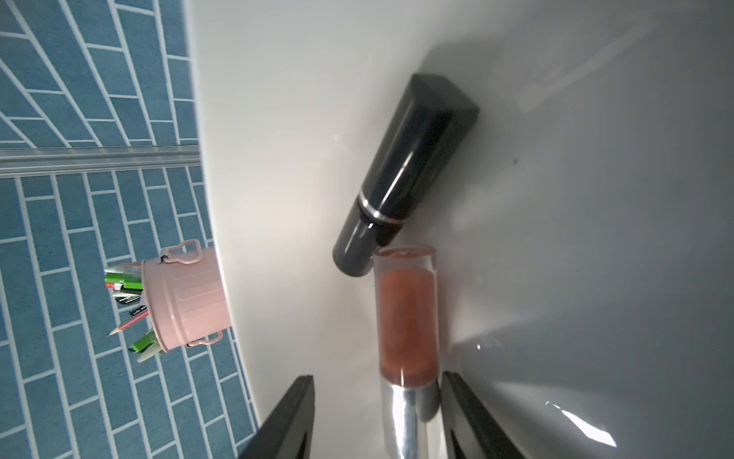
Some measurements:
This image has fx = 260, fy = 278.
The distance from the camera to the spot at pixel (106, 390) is 0.457 meters.
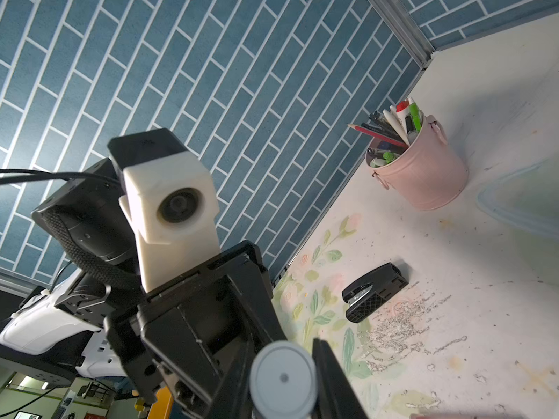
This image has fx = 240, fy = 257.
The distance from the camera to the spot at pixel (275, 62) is 0.572 meters.
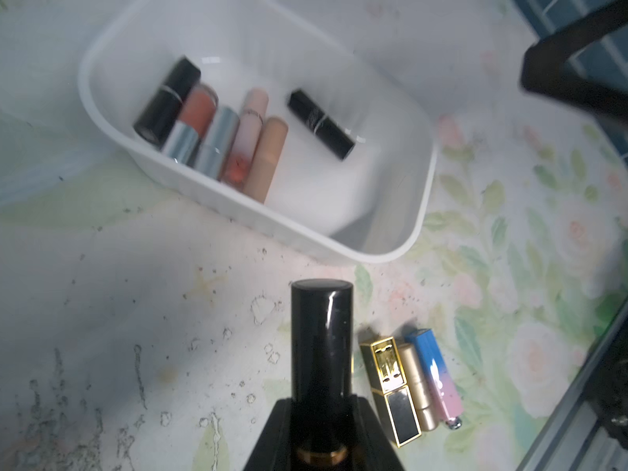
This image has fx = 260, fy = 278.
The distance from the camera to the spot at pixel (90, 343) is 0.182 meters.
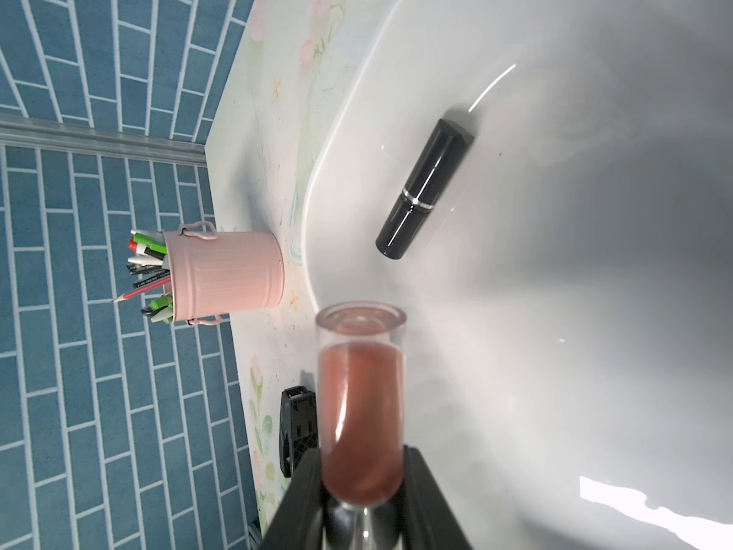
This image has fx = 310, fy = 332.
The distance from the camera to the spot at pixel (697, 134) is 0.107 meters.
